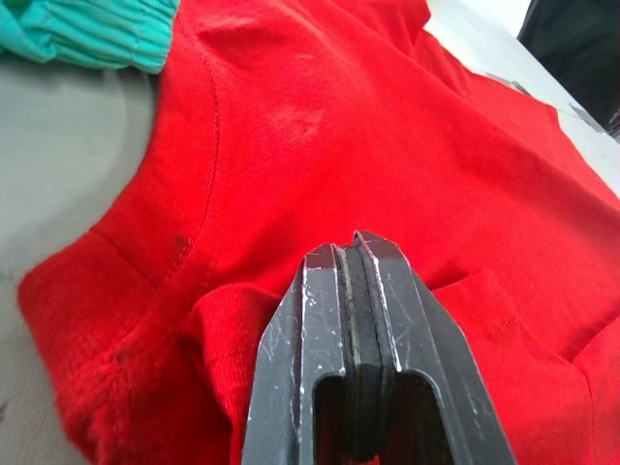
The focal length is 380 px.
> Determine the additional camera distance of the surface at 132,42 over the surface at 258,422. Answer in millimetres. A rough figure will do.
Just about 61 millimeters.
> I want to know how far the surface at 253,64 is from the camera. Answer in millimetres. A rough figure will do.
144 millimeters or so.
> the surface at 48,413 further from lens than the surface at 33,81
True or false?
False
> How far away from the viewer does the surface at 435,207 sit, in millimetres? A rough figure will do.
153 millimeters.
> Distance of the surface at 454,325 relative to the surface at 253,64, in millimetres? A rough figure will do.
It comes to 121 millimeters.
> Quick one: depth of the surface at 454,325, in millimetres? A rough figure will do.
It's 64 millimeters away.
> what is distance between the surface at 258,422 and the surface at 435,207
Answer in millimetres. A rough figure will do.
Around 120 millimeters, point to point.
